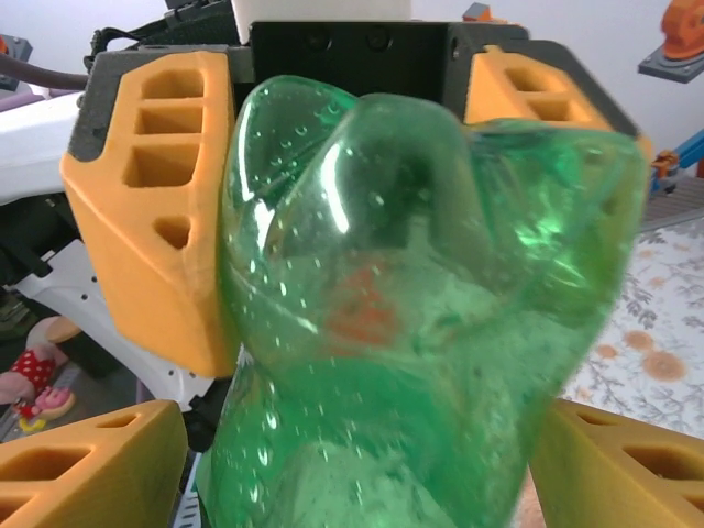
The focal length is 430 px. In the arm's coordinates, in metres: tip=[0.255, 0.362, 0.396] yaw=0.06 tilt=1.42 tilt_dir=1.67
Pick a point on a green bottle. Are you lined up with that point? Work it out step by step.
Green bottle: at (421, 264)
Spot straight below the gripper: (355, 421)
Error right in the picture ≈ 0.022 m
Error up in the picture ≈ -0.016 m (measured in the arm's xy plane; from this camera angle, the point appears above the landing spot)
Picture right, in the arm's axes = (cos(yaw), sin(yaw)) = (cos(0.06), sin(0.06)) = (0.998, 0.060)
Picture up, in the arm's axes = (-sin(yaw), cos(yaw)) = (-0.060, 0.998)
Move = error right × picture right + error up × picture up = 0.022 × (0.998, 0.060) + (-0.016) × (-0.060, 0.998) = (0.023, -0.015) m
Goal = tip + move = (0.255, 0.362) + (0.023, -0.015) = (0.278, 0.347) m
Length of the move = √(0.023² + (-0.015)²) = 0.027 m
Lined up (within 0.02 m)? 0.027 ≥ 0.02, so no
